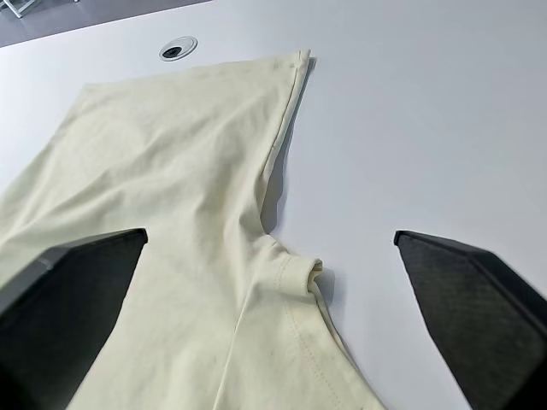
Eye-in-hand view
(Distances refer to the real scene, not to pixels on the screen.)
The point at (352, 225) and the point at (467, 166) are 0.093 meters apart.
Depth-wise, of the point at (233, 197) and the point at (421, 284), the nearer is the point at (421, 284).
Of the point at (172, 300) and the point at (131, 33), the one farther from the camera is the point at (131, 33).
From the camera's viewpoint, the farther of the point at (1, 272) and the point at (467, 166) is the point at (1, 272).
